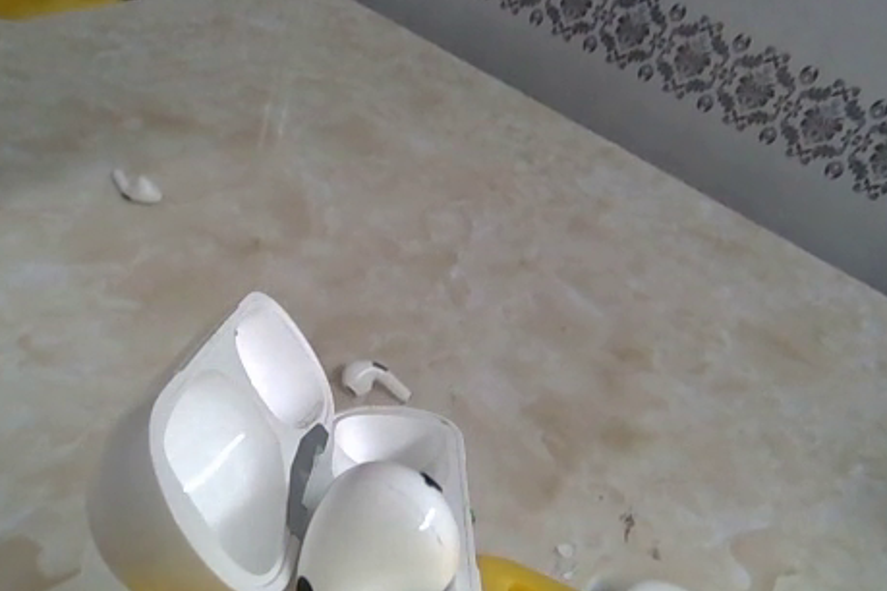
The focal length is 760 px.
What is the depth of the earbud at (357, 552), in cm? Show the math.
Real size ≈ 1.5 cm
Edge pixels: (303, 539), (455, 577)
Size in pixels = √((455 − 303)² + (577 − 539)²) = 157 px
Distance = focal length × real size ÷ size in pixels = 760 × 1.5 ÷ 157 = 7.3 cm
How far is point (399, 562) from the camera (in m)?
0.069
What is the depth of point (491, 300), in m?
0.429
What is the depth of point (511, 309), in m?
0.428
